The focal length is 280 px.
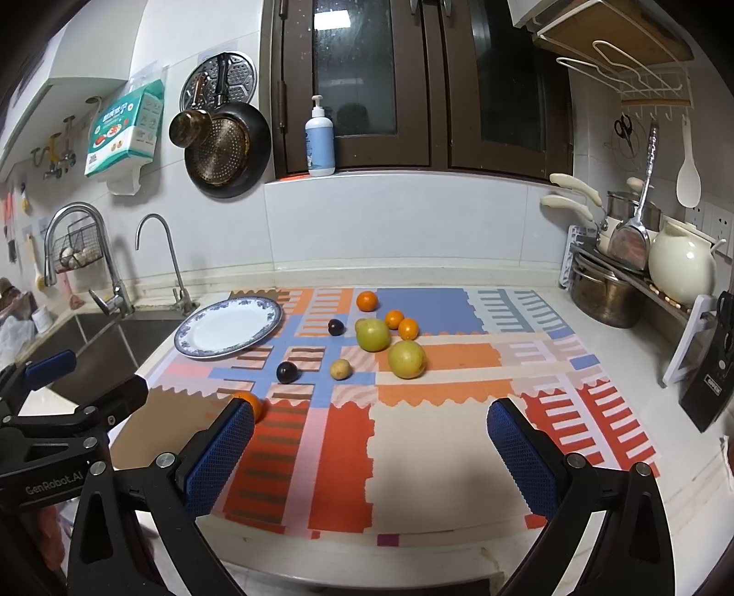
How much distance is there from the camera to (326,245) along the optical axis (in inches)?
23.99

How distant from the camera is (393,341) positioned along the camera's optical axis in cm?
43.8

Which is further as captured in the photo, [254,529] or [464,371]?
[464,371]

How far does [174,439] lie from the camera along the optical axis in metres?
0.259

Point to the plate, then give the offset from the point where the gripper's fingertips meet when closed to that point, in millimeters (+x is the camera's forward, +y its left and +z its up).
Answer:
[228, 332], offset (342, 263, 6)

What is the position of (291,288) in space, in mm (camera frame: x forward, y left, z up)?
(636, 185, 62)

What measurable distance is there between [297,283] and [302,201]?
188 mm

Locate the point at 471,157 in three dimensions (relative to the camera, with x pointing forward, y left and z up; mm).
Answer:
(553, -232, 365)

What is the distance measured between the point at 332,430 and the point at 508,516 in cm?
20.4

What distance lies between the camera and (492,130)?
0.519 m

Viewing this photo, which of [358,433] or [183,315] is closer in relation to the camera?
[358,433]

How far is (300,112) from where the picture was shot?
51.4cm

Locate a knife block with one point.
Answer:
(708,385)

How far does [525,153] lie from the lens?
1.748 ft

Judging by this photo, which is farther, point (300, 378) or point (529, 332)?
point (529, 332)

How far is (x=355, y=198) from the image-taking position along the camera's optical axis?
0.556 meters

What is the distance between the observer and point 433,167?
0.575 metres

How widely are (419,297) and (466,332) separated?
14.9cm

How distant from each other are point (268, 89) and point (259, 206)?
0.294 m
